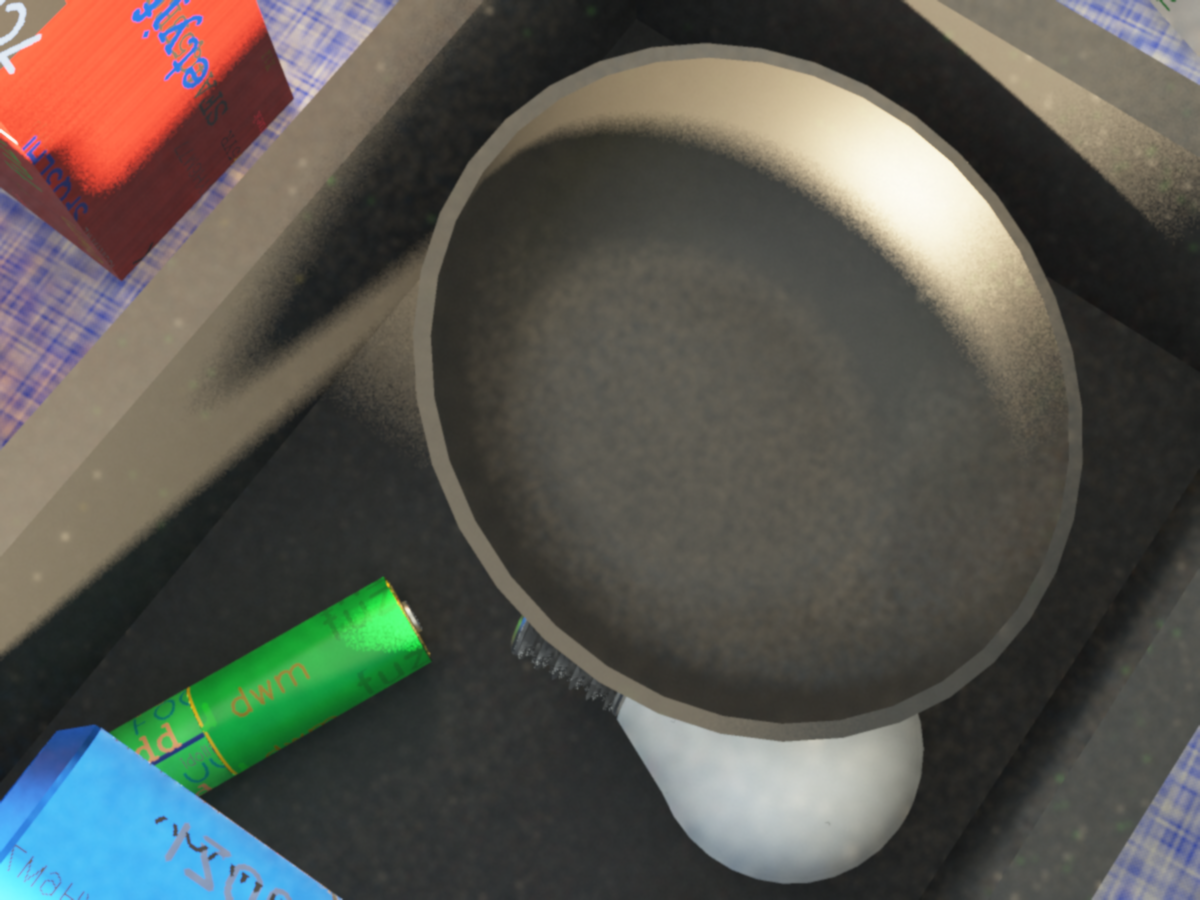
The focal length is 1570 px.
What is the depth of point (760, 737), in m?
0.26
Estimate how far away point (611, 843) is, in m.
0.33
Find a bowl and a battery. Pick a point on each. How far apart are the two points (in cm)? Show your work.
Bowl: at (748, 392), depth ~ 31.4 cm
Battery: at (280, 690), depth ~ 32.2 cm
Difference across the image ~ 11.3 cm
Depth difference = 32.2 - 31.4 = 0.8 cm
Total distance = sqrt(difference across the image**2 + depth difference**2) = sqrt(11.3**2 + 0.8**2) = 11.3 cm
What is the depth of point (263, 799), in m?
0.34
